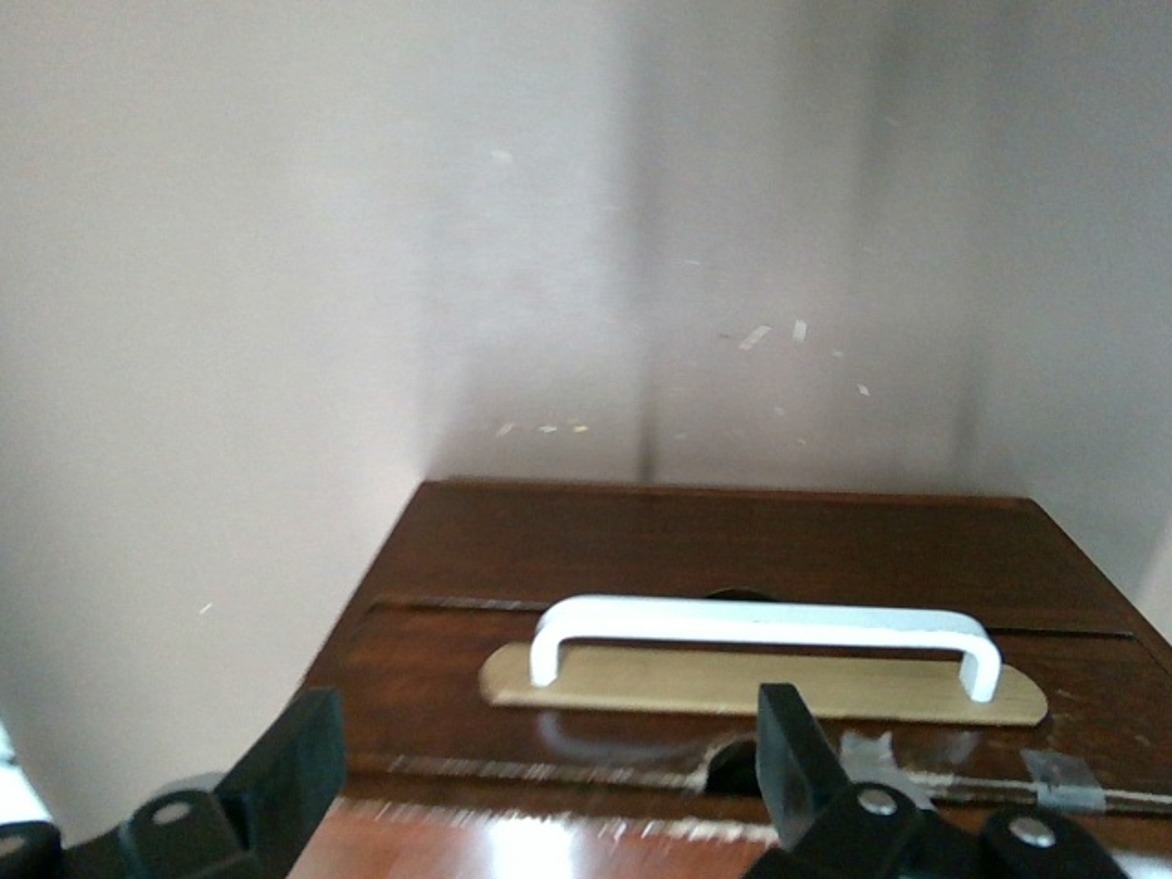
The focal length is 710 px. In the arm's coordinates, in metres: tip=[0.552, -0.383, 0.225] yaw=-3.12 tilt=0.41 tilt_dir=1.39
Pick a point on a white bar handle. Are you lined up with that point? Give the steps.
White bar handle: at (619, 618)
Spot straight below the gripper: (608, 355)
Error right in the picture ≈ 0.013 m
Error up in the picture ≈ -0.034 m
Picture right, in the arm's axes = (cos(yaw), sin(yaw)) = (cos(-3.12), sin(-3.12)) = (-1.000, -0.022)
Picture up, in the arm's axes = (-sin(yaw), cos(yaw)) = (0.022, -1.000)
Move = error right · picture right + error up · picture up = 0.013 · (-1.000, -0.022) + (-0.034) · (0.022, -1.000) = (-0.014, 0.034) m
Target = tip + move = (0.552, -0.383) + (-0.014, 0.034) = (0.538, -0.349) m
Length of the move = √((-0.014)² + 0.034²) = 0.037 m
Lined up (within 0.02 m)? 0.037 ≥ 0.02, so no
